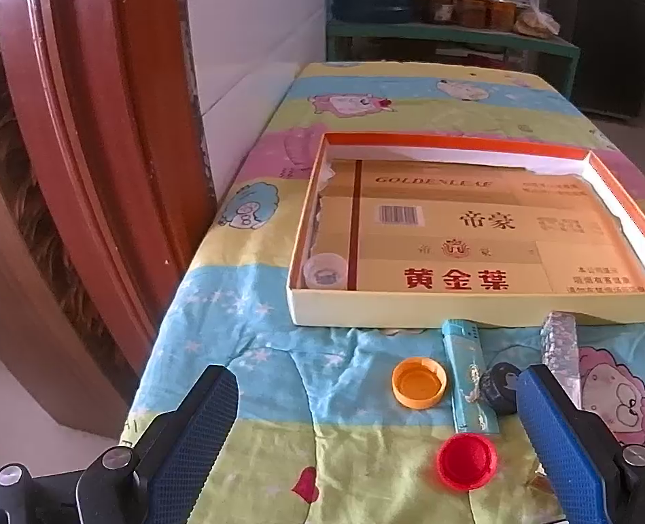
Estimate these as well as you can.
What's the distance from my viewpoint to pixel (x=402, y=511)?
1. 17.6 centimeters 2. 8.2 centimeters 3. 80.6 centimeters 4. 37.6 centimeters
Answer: 1
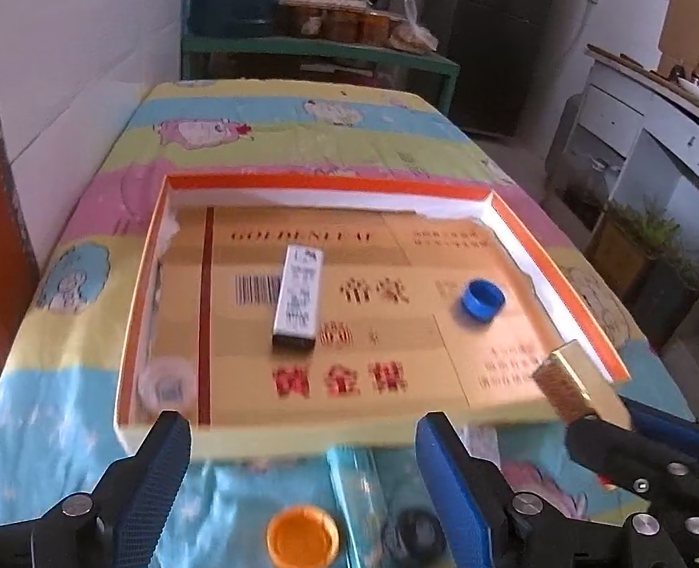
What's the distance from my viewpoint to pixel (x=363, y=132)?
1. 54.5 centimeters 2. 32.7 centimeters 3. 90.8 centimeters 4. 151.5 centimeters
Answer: 1
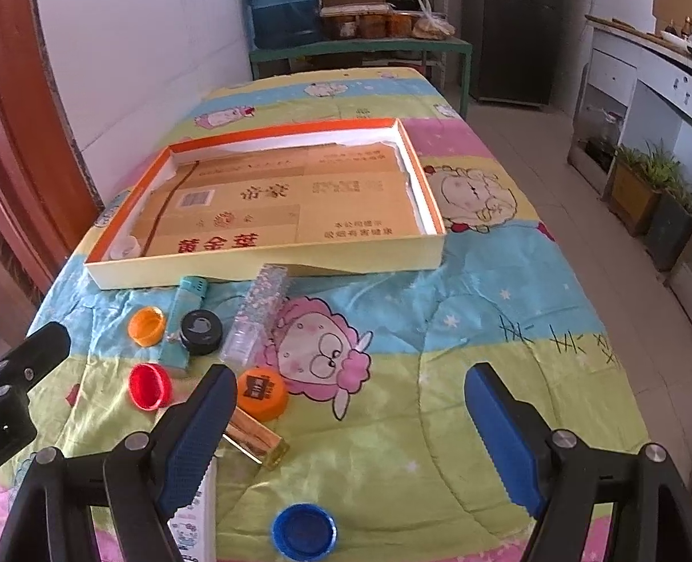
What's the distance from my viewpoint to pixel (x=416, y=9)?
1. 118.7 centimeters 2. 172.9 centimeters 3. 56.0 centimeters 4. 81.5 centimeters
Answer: 2
